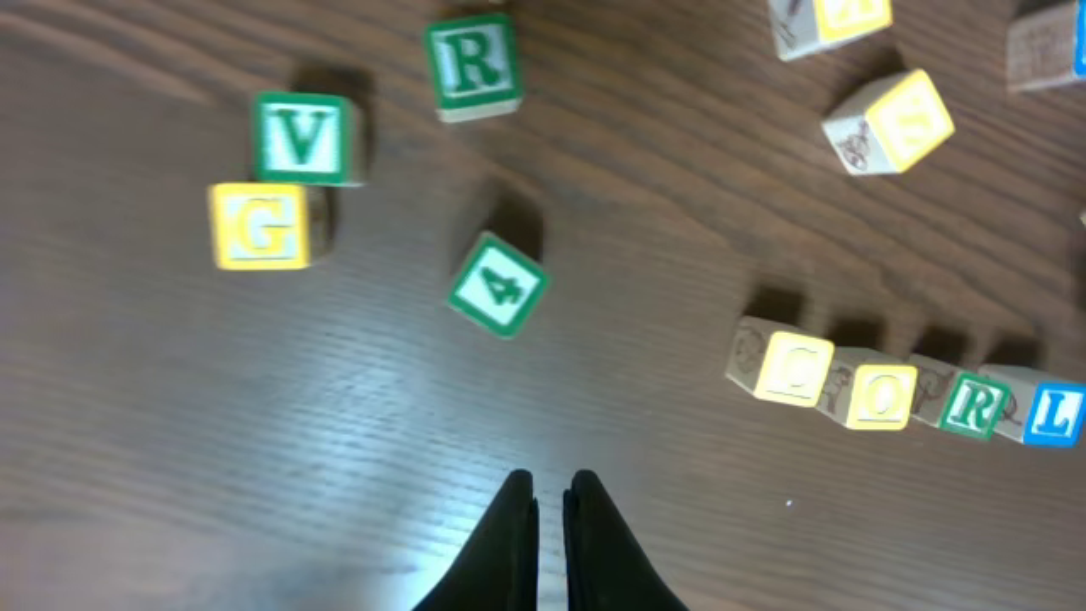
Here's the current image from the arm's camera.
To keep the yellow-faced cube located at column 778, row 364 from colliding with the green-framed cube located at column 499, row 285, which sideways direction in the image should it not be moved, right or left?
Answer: left
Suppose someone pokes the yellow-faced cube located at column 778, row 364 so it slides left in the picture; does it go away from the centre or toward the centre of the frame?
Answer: toward the centre
